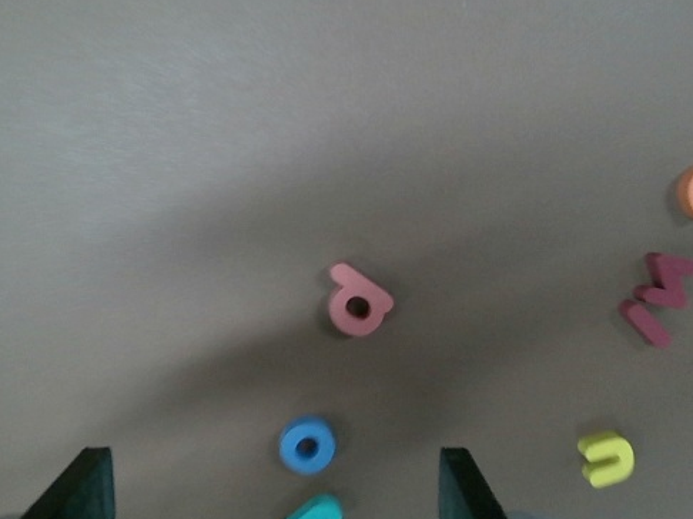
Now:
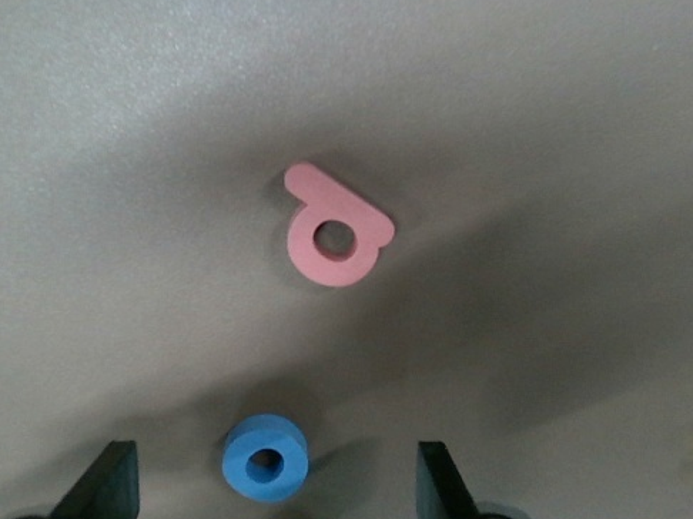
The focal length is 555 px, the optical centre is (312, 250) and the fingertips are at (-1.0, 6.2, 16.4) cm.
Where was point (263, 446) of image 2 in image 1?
[306, 436]
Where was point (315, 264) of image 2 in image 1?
[345, 321]
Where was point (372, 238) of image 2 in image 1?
[380, 307]
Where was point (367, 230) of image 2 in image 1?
[377, 302]
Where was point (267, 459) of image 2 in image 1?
[308, 445]
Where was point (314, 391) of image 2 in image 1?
[340, 402]
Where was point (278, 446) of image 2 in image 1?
[316, 437]
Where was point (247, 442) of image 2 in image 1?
[297, 433]
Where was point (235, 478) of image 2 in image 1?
[287, 457]
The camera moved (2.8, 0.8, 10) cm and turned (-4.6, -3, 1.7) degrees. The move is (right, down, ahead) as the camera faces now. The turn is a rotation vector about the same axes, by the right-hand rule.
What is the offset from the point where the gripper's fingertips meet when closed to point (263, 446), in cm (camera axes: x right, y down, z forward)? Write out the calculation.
In image 1: (306, 436)
Lens distortion: small
Corrected for the turn = (306, 436) rotated by (4.6, 3, -1.7) degrees = (340, 387)
Parallax in x = 340 - 263 = 77 px
Pixels from centre = 340 - 312 = 28 px
Depth = (focal length * move right - pixels from centre * move ahead) / parallax = (555 * 2.8 - 28 * 10) / 77 = (1554 - 280) / 77 = 1274 / 77 = 16.5 cm
Right of the camera = (x - centre x) * depth / focal length = (263 - 312) * 16.5 / 555 = -1.5 cm
Down from the camera = (y - centre y) * depth / focal length = (446 - 250) * 16.5 / 555 = 5.8 cm
Offset = (right, down, depth) - fingertips = (-1.5, 5.8, 16.5) - (-1.0, 6.2, 16.4) = (-0.5, -0.4, 0.1) cm
Between the fingers? yes
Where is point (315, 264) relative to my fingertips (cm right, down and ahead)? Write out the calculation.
In image 1: (345, 321)
Lens distortion: small
Corrected for the turn = (345, 321) rotated by (4.6, 3, -1.7) degrees = (375, 275)
Parallax in x = 375 - 315 = 60 px
Pixels from centre = 375 - 312 = 63 px
Depth = (focal length * move right - pixels from centre * move ahead) / parallax = (555 * 2.8 - 63 * 10) / 60 = (1554 - 630) / 60 = 924 / 60 = 15.4 cm
Right of the camera = (x - centre x) * depth / focal length = (315 - 312) * 15.4 / 555 = 0.1 cm
Down from the camera = (y - centre y) * depth / focal length = (264 - 250) * 15.4 / 555 = 0.4 cm
Offset = (right, down, depth) - fingertips = (0.1, 0.4, 15.4) - (-1.0, 6.2, 16.4) = (1.1, -5.8, -1.0) cm
Between the fingers? no
